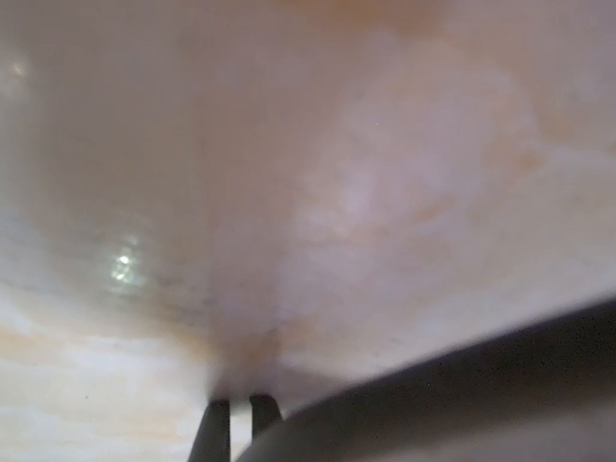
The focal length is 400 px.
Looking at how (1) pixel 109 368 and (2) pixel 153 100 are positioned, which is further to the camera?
(1) pixel 109 368

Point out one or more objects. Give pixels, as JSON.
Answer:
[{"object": "thin headband", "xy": [527, 415]}]

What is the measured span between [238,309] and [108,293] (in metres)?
0.020

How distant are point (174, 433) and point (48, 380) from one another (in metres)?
0.041

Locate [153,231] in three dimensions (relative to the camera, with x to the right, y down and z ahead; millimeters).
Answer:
(-19, 0, 47)

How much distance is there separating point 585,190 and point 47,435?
114mm

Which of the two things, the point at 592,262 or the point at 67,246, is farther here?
the point at 592,262

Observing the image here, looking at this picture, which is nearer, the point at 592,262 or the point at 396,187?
the point at 396,187

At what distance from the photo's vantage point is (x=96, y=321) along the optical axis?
59 mm

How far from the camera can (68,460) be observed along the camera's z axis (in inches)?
4.19

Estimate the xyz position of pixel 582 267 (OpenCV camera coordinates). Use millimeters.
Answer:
(42, 5, 74)

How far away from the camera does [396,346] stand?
8.4 cm

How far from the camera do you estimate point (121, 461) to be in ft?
0.373

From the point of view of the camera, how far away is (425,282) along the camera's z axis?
0.226ft

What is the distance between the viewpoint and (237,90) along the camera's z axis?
0.036m

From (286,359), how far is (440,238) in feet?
0.126

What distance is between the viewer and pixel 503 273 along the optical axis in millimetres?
71

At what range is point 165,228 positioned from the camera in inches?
1.87
